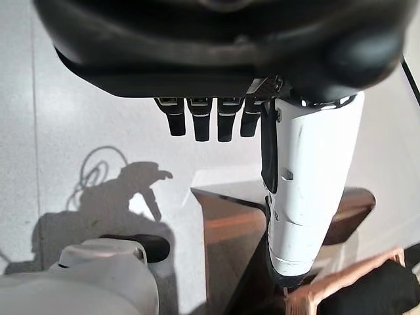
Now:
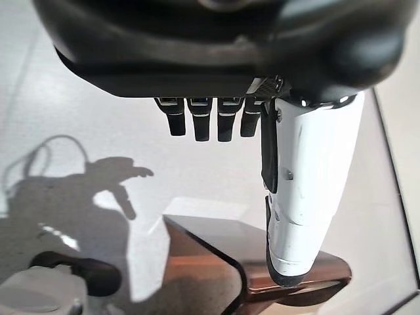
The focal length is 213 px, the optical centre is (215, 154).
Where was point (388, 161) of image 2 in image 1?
[410, 88]
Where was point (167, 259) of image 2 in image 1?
[204, 224]
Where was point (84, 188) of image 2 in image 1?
[118, 178]
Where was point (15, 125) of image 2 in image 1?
[45, 137]
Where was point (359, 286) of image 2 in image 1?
[394, 217]
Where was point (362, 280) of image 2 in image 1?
[397, 211]
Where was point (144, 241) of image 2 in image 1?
[180, 212]
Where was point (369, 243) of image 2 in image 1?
[399, 175]
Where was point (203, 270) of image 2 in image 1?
[237, 227]
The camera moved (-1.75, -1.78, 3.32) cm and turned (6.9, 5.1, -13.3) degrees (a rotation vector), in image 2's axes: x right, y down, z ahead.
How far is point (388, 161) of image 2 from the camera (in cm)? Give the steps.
In image 1: (410, 88)
Lens distortion: small
With the camera's turn undone = (410, 88) rotated by (-6.9, -5.1, 13.3) degrees = (381, 159)
Parallax in x = 381 - 388 = -7 px, too small to triangulate
Depth by eye ≈ 145.2 cm
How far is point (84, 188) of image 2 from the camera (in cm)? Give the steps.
In image 1: (118, 178)
Lens distortion: small
With the camera's turn undone = (118, 178) rotated by (-6.9, -5.1, 13.3) degrees = (86, 179)
Parallax in y = 179 - 188 = -9 px, too small to triangulate
Depth by eye ≈ 51.9 cm
